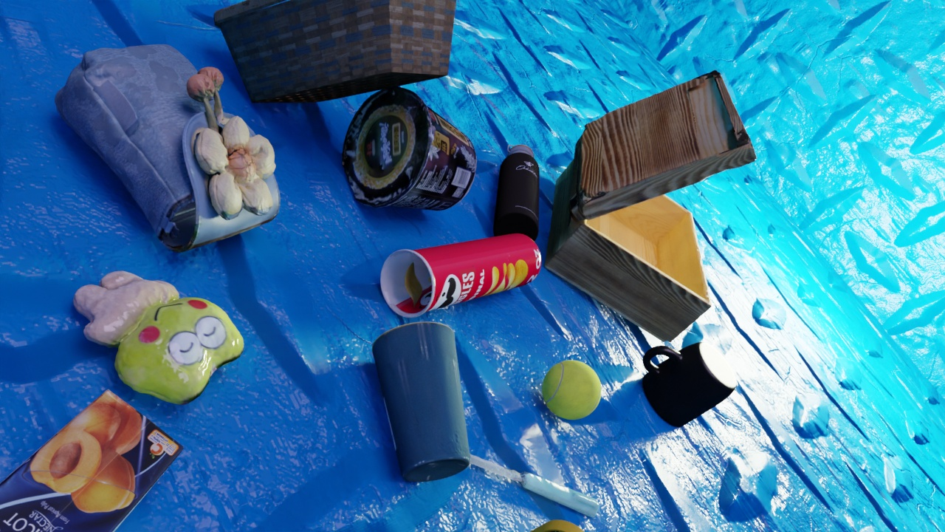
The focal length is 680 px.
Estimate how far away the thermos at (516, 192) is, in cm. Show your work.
Edges: (524, 145), (515, 233)
Actual span parallel to the image plane ~ 13.0 cm
Span in pixels = sqrt((524 - 515)**2 + (233 - 145)**2) = 88 px
Depth = focal length * actual span / span in pixels = 680 * 13.0 / 88 = 100.5 cm
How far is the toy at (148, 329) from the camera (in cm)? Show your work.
Edges: (85, 285), (195, 398)
Actual span parallel to the image plane ~ 11.3 cm
Span in pixels = sqrt((195 - 85)**2 + (398 - 285)**2) = 158 px
Depth = focal length * actual span / span in pixels = 680 * 11.3 / 158 = 48.6 cm
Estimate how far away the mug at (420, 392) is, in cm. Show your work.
Edges: (409, 323), (442, 478)
Actual span parallel to the image plane ~ 13.9 cm
Span in pixels = sqrt((442 - 409)**2 + (478 - 323)**2) = 158 px
Depth = focal length * actual span / span in pixels = 680 * 13.9 / 158 = 59.8 cm
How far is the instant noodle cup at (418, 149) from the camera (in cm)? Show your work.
Edges: (342, 150), (475, 150)
Actual span parallel to the image plane ~ 15.6 cm
Span in pixels = 475 - 342 = 133 px
Depth = focal length * actual span / span in pixels = 680 * 15.6 / 133 = 79.8 cm
